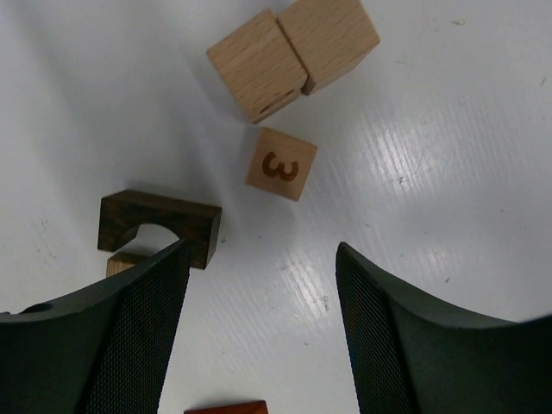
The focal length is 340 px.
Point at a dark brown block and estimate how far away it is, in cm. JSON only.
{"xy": [129, 209], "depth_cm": 17.5}
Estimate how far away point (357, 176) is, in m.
0.198
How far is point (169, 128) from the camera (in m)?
0.194
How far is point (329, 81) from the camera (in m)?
0.161
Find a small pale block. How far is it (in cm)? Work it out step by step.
Pixel: (282, 159)
Endpoints: (271, 192), (290, 136)
Size in the image = sqrt((290 - 271)^2 + (192 - 136)^2) = 59 px
Physical size ≈ 2.9 cm
Depth = focal length * physical size / size in the image = 340 * 2.9 / 59 = 16.7 cm
